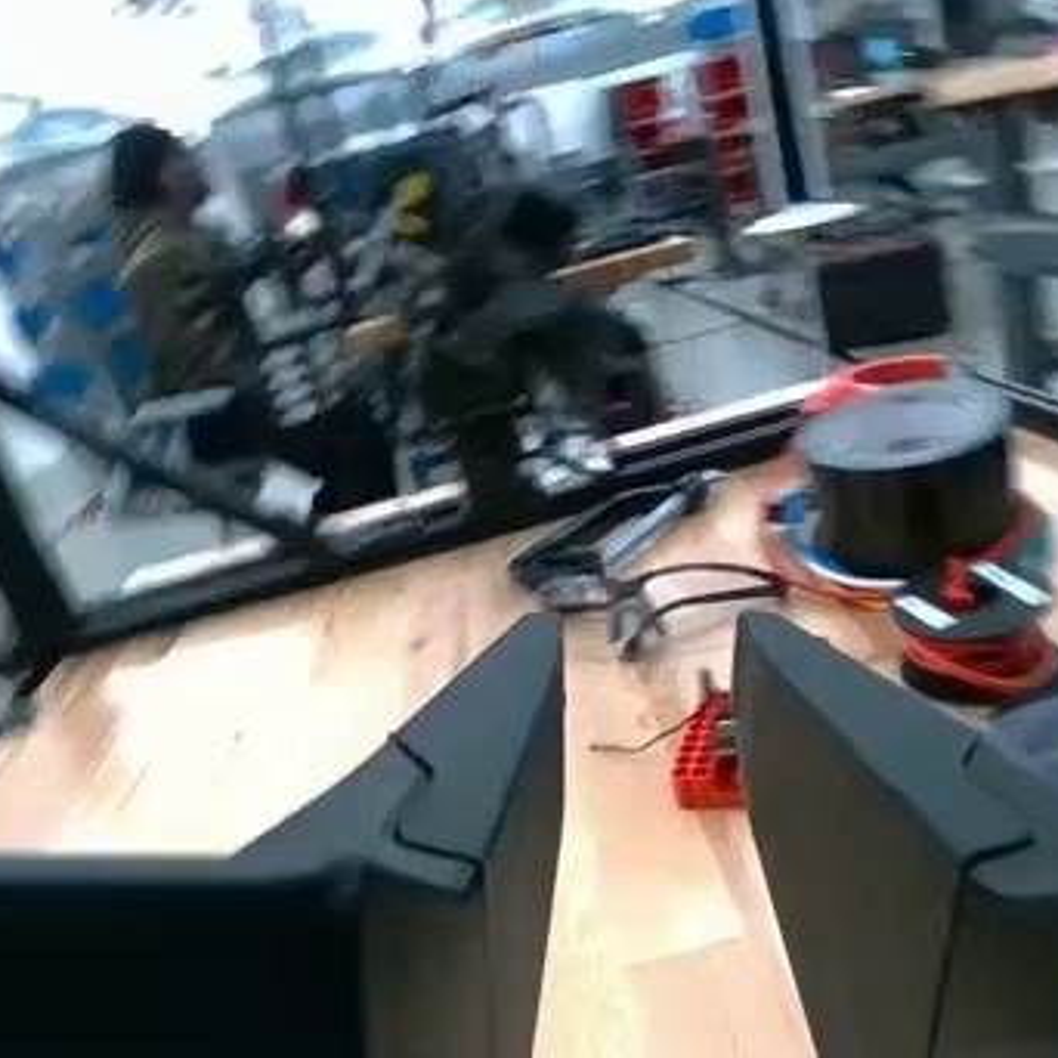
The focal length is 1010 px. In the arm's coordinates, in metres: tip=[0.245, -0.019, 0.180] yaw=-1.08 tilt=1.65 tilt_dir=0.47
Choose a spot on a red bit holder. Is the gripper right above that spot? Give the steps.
Red bit holder: at (703, 753)
Where the gripper would land: below the picture
Offset right in the picture: about 0.004 m
Offset up in the picture: about 0.264 m
Picture right, in the arm's axes = (cos(yaw), sin(yaw)) = (cos(-1.08), sin(-1.08)) = (0.471, -0.882)
Picture up, in the arm's axes = (-sin(yaw), cos(yaw)) = (0.882, 0.471)
Move = offset right * picture right + offset up * picture up = 0.004 * (0.471, -0.882) + 0.264 * (0.882, 0.471) = (0.235, 0.121) m
Goal = tip + move = (0.245, -0.019) + (0.235, 0.121) = (0.480, 0.102) m
Distance to move = sqrt(0.235^2 + 0.121^2) = 0.264 m
Lined up (within 0.02 m)? 0.264 >= 0.02, so no
